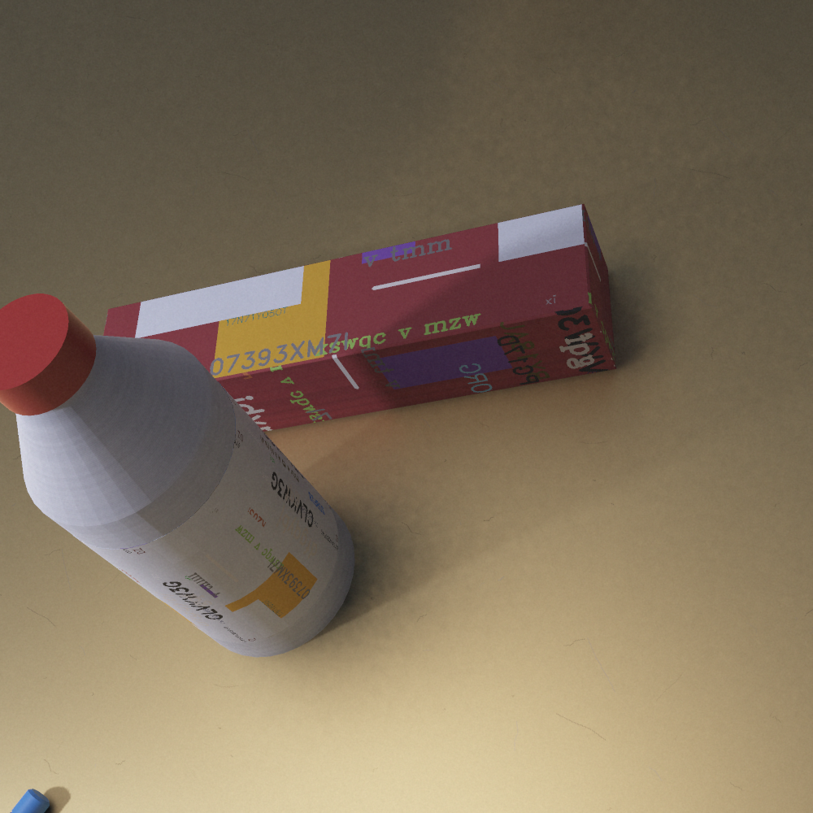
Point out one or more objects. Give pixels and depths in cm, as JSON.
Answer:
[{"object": "bottle", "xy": [171, 480], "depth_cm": 33.6}]

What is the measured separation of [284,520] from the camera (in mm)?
383

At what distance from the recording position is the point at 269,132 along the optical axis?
1.855 ft

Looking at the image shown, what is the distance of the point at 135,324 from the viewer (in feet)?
1.553

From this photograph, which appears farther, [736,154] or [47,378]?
[736,154]

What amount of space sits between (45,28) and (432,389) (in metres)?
0.373

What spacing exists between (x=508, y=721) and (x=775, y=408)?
13.5 cm

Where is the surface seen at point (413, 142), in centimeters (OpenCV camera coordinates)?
(0.3, -11.4, 52.8)

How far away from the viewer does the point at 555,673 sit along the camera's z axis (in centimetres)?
38.4

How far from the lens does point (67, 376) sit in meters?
0.315

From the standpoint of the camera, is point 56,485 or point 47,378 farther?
point 56,485

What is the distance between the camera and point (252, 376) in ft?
1.447

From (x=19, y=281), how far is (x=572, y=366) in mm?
284

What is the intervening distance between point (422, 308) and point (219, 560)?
11.8 cm

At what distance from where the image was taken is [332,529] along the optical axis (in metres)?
0.417

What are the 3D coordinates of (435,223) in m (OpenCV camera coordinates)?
(0.012, -0.075, 0.499)

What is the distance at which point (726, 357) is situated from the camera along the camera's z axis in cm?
42.0

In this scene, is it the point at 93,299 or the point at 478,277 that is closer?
the point at 478,277
